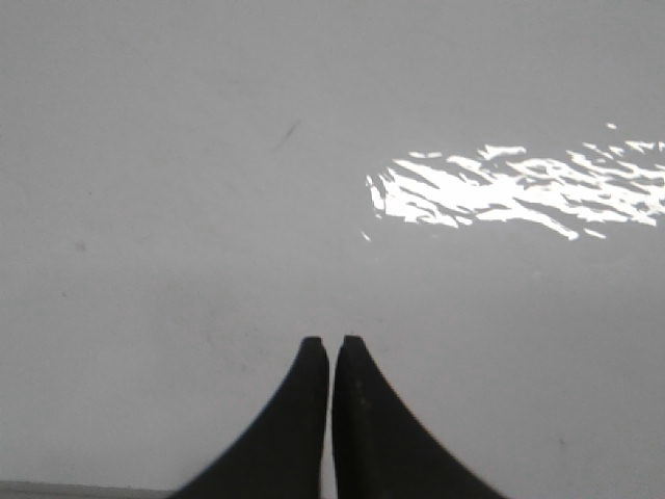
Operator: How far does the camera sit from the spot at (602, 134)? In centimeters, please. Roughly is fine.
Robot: 20 cm
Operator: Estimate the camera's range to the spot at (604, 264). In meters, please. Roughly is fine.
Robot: 0.19 m
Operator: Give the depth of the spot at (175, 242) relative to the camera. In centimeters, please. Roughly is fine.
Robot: 19 cm
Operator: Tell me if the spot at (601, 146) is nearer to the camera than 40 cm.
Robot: yep
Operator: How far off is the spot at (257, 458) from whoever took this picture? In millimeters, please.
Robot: 69 mm
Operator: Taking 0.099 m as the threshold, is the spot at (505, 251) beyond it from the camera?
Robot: yep
